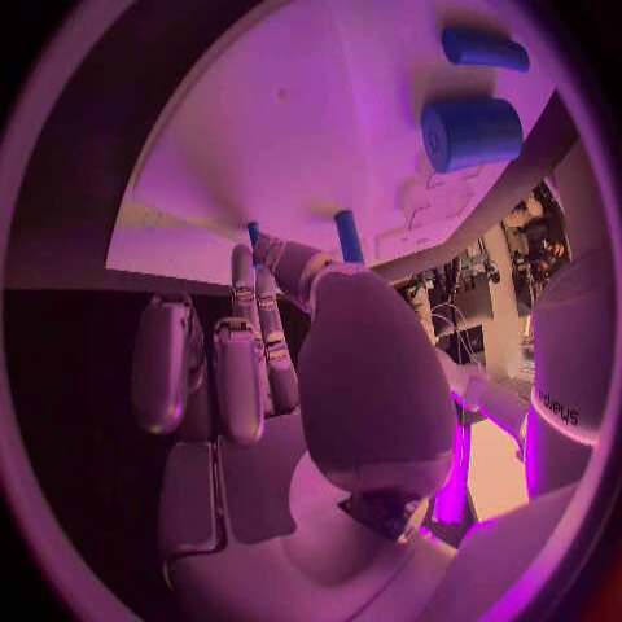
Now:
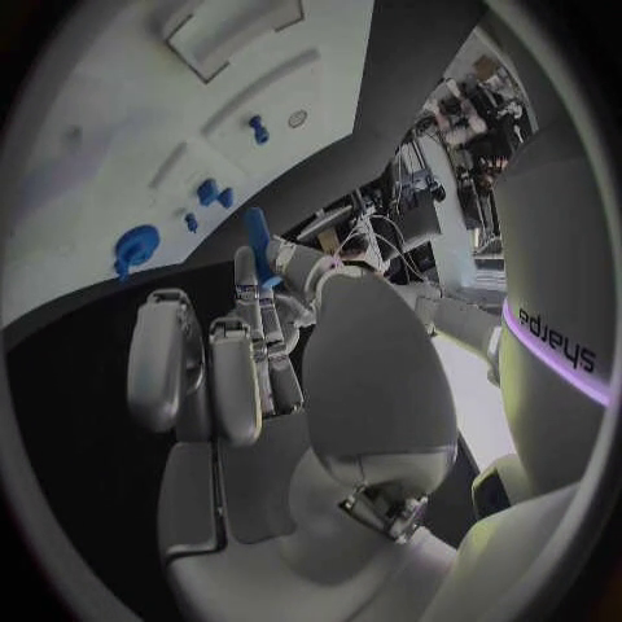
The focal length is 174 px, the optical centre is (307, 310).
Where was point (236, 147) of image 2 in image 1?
[386, 245]
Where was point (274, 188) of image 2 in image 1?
[380, 266]
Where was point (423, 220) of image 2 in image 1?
[478, 303]
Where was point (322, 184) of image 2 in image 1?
[408, 267]
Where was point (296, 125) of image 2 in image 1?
[420, 240]
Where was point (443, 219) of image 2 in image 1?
[497, 303]
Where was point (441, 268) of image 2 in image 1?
[488, 353]
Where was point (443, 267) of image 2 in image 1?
[492, 353]
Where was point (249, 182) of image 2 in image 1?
[374, 261]
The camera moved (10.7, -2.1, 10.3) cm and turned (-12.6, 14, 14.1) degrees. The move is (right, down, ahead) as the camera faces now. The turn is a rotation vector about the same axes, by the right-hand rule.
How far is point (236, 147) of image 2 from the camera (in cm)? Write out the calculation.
Match in image 1: (386, 245)
Lens distortion: too large to triangulate
Estimated depth ≈ 14.2 cm
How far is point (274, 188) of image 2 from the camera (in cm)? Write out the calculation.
Match in image 1: (380, 266)
Lens distortion: too large to triangulate
Estimated depth ≈ 29.1 cm
